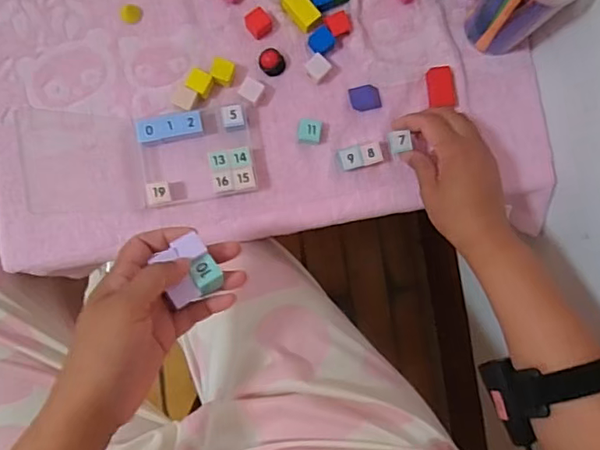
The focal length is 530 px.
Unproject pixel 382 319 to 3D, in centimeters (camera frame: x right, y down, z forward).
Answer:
(17.1, 19.7, 109.5)

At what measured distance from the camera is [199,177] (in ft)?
1.76

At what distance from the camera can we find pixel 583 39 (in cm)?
49.6

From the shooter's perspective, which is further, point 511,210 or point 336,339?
point 511,210

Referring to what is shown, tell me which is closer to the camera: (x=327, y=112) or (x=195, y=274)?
(x=195, y=274)

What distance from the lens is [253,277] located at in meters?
0.52

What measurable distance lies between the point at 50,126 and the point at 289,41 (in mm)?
257

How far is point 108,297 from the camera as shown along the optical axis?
33.7cm

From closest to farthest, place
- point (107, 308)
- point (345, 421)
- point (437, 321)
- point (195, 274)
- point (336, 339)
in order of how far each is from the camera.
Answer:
1. point (107, 308)
2. point (195, 274)
3. point (345, 421)
4. point (336, 339)
5. point (437, 321)

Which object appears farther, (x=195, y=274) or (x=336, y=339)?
(x=336, y=339)

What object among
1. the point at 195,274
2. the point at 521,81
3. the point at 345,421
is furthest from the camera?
the point at 521,81

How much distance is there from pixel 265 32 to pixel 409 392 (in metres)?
0.39

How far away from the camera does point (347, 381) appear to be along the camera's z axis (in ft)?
1.57

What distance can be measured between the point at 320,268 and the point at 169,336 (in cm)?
70.1

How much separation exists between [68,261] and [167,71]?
0.22 m

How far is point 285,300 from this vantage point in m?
0.50

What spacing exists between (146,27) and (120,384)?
1.229ft

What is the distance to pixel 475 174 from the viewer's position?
17.64 inches

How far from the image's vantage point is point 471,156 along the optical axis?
1.484 feet

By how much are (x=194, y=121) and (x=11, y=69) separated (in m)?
0.20

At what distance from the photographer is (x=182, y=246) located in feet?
1.28

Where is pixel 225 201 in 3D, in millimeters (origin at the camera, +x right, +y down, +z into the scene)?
(-75, -24, 532)

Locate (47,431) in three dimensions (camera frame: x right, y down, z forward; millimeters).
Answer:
(-147, 121, 307)
